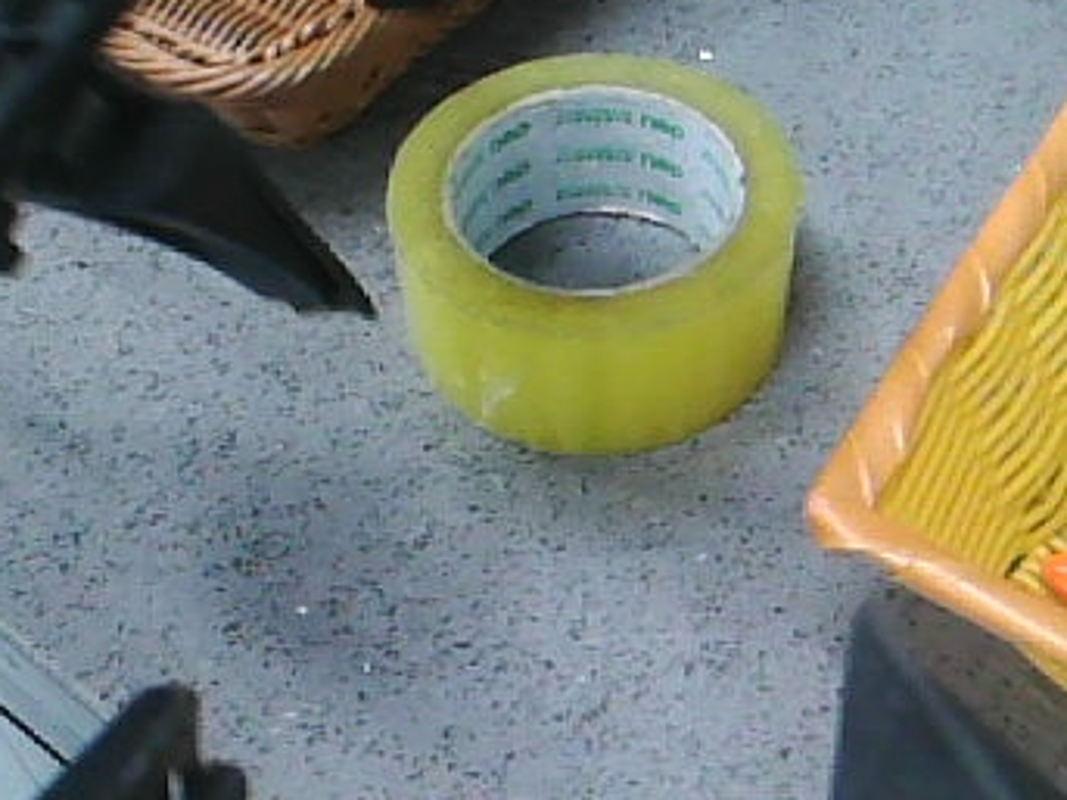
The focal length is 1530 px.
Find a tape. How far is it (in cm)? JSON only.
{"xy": [620, 368], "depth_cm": 38.5}
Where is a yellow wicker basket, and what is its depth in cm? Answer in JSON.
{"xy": [1021, 434], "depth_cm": 36.4}
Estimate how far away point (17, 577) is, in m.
0.399
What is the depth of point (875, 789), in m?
0.102
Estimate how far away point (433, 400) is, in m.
0.430
